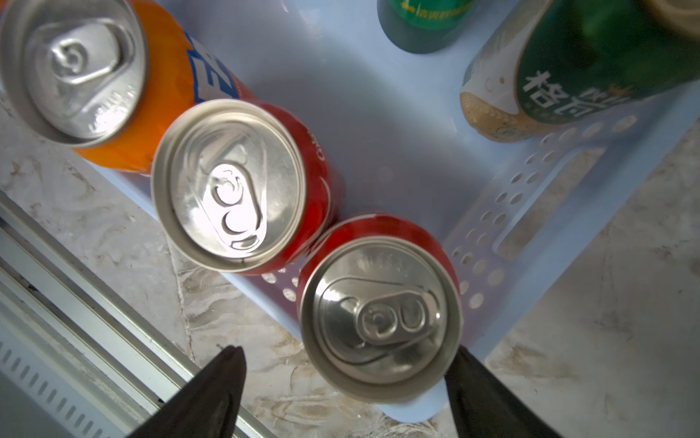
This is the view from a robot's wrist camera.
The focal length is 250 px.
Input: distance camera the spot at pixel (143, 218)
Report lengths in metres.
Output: 0.213 m.
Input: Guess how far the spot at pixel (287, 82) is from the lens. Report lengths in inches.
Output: Depth: 7.5 in.
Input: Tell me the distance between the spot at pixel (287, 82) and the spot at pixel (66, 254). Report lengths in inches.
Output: They're about 9.7 in apart.
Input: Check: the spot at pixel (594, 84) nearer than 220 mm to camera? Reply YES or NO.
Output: YES
